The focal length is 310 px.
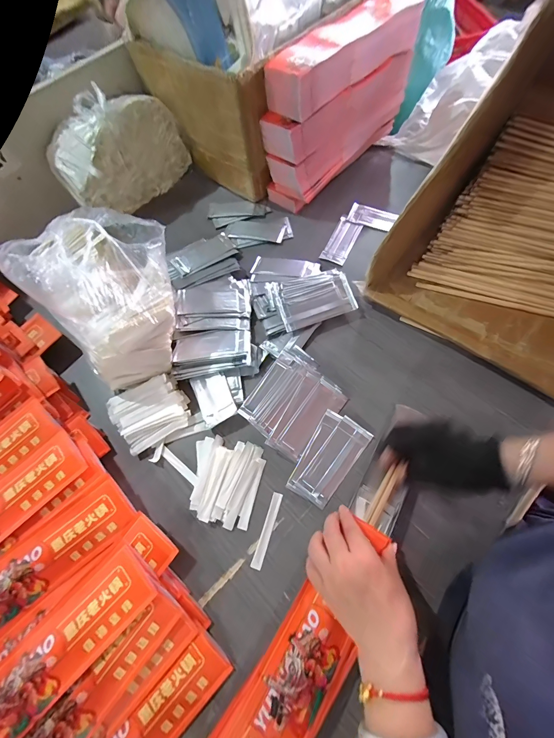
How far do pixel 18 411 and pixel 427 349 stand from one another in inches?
24.10

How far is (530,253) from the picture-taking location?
19.11 inches

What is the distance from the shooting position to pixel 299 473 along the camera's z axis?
421 mm

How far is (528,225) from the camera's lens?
0.485m

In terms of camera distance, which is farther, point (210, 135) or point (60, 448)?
point (210, 135)

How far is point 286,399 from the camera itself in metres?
0.455

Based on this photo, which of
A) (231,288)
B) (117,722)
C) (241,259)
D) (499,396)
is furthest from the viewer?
(241,259)

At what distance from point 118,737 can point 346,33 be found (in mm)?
1006

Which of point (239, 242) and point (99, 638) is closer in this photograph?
point (99, 638)

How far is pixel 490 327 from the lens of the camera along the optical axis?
0.466 metres

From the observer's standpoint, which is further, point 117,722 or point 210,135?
point 210,135

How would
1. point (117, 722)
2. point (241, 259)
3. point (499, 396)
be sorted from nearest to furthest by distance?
point (117, 722)
point (499, 396)
point (241, 259)

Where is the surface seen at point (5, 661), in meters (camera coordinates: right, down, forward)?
(-0.300, 0.323, 0.340)

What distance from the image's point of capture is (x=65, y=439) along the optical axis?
16.51 inches

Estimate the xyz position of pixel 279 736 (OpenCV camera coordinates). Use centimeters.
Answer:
(0.2, 35.9, 30.0)

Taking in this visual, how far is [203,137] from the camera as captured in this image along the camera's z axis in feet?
1.938

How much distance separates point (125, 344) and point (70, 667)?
364 millimetres

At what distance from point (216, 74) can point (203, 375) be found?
466mm

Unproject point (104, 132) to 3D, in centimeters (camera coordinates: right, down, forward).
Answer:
(-30.9, -42.4, 55.3)

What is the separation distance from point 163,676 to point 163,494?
19.0cm

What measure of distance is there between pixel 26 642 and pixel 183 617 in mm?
177

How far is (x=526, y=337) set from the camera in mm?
457

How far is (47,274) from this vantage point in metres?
0.368
